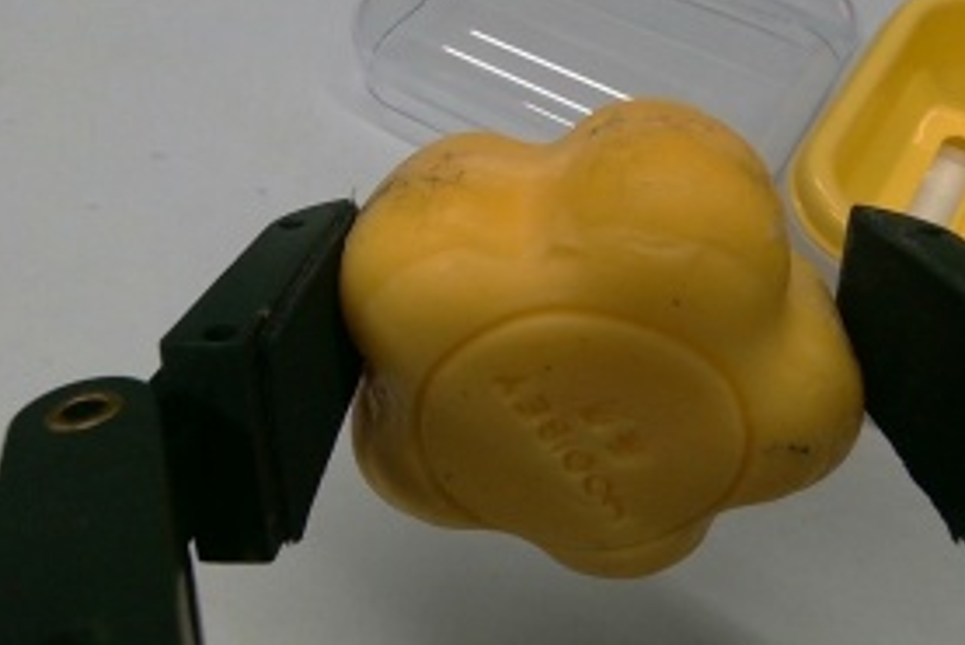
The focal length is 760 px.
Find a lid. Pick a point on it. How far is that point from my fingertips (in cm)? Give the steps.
Where the fingertips would meet: at (595, 270), depth ≈ 11.2 cm
Lid: at (566, 8), depth ≈ 24.5 cm
Ahead = object depth - fingertip depth = 24.5 - 11.2 = 13.3 cm
Right of the fingertips ≈ 0.1 cm
Down from the fingertips ≈ -7.7 cm
Total distance = √(ahead² + right² + down²) = √(13.3² + 0.1² + (-7.7)²) = 15.4 cm
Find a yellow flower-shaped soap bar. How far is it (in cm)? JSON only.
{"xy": [611, 392], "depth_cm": 7.6}
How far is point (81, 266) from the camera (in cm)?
19.6
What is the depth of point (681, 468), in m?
0.079
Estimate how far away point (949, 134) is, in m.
0.196
